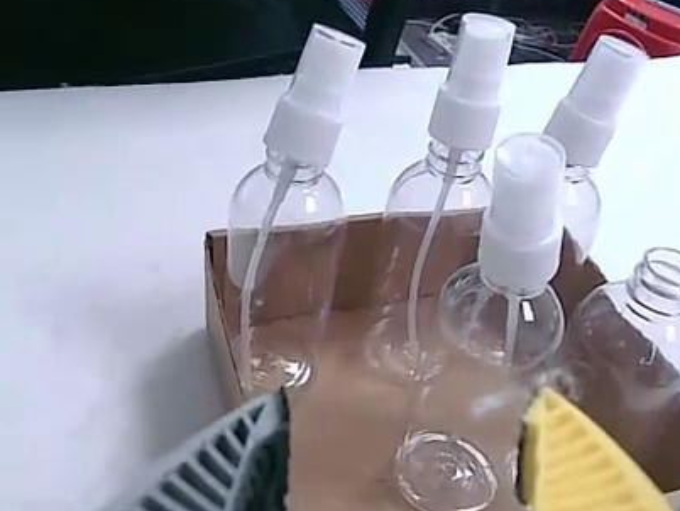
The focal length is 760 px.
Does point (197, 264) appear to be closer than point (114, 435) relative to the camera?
No

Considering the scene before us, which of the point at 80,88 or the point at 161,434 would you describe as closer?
the point at 161,434

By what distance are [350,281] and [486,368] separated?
0.427 ft

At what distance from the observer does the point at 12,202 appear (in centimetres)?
41.3

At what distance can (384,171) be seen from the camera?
473mm

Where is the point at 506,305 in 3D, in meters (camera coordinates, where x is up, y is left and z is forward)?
(-0.015, -0.050, 0.229)

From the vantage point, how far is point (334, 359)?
34.5 centimetres

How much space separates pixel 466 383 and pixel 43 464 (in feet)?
0.55

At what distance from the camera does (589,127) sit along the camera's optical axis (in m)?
0.28

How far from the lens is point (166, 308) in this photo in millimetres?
363

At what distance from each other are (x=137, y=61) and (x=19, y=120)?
0.23 meters

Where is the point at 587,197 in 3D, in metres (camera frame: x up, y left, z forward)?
(0.023, -0.098, 0.300)

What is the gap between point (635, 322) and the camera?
23.8cm

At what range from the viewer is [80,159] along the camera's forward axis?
0.45m

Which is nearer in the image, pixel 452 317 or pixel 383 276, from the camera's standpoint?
pixel 452 317

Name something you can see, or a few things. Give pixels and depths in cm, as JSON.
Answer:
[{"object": "bottles", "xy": [288, 247], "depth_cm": 27.4}, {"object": "cardboard box", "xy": [350, 466], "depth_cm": 30.4}, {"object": "table", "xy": [10, 264], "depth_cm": 37.5}]

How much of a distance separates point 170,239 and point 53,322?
0.08 metres

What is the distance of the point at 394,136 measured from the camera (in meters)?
0.51
